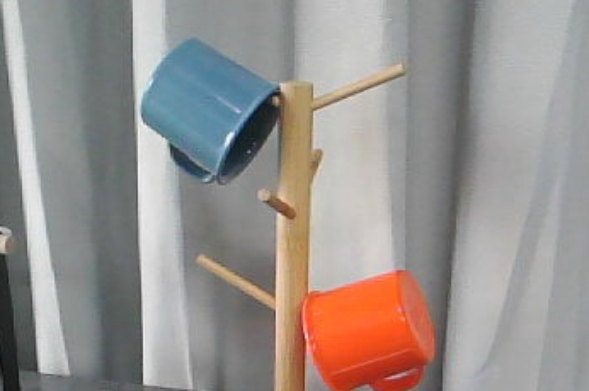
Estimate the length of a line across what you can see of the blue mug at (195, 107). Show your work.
Physical size ≈ 8.2 cm
Edge pixels: (150, 81), (260, 145)
Size in the image = sqrt((260 - 150)^2 + (145 - 81)^2) = 127 px
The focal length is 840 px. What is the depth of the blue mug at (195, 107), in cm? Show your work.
Depth = focal length * physical size / size in the image = 840 * 8.2 / 127 = 54.2 cm
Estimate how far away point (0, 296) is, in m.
0.595
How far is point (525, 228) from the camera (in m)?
0.642
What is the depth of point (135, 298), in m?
0.777
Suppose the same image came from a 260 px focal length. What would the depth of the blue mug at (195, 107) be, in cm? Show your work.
Depth = focal length * physical size / size in the image = 260 * 8.2 / 127 = 16.8 cm
